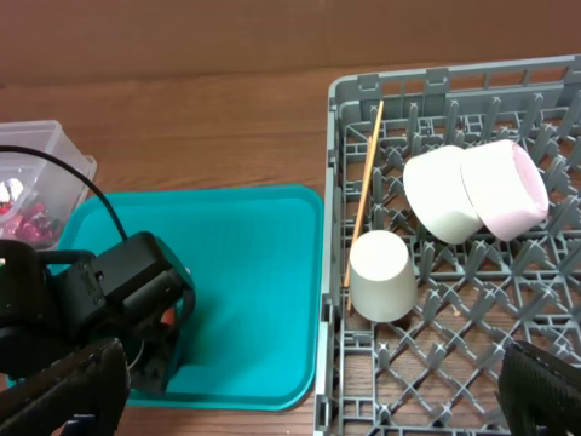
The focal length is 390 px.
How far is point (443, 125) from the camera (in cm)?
60.3
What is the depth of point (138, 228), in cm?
60.8
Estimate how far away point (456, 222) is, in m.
0.426
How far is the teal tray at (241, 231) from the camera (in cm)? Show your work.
Real size: about 30.9 cm
Edge pixels: (214, 189), (224, 408)
Size in pixels = sqrt((224 - 214)^2 + (408 - 189)^2) = 219 px
Distance = focal length * real size / size in pixels = 390 * 30.9 / 219 = 55.0 cm
